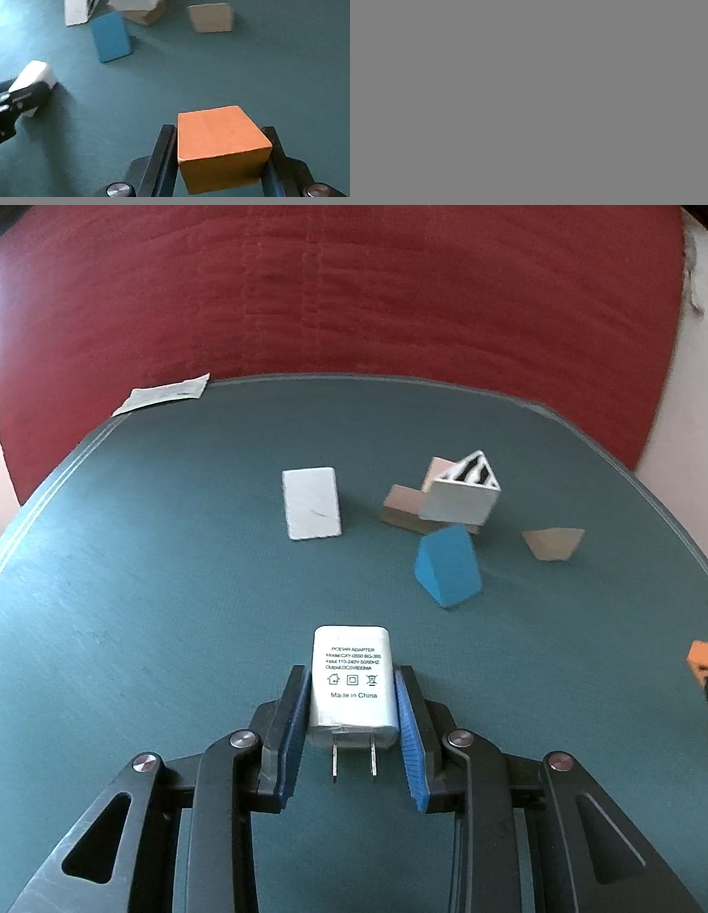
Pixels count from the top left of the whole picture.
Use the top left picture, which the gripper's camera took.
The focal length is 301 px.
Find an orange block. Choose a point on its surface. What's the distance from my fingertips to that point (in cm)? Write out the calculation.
Where the fingertips would meet: at (215, 137), depth: about 12.9 cm
Orange block: at (221, 148), depth: about 10.2 cm
Forward = object depth - fingertip depth = 10.2 - 12.9 = -2.7 cm
Right of the fingertips: about 0.2 cm
Down from the fingertips: about -0.3 cm
Distance = sqrt(forward^2 + right^2 + down^2) = sqrt((-2.7)^2 + 0.2^2 + (-0.3)^2) = 2.7 cm
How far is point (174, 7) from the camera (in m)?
0.296
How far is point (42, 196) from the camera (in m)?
0.168
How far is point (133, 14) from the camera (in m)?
0.280
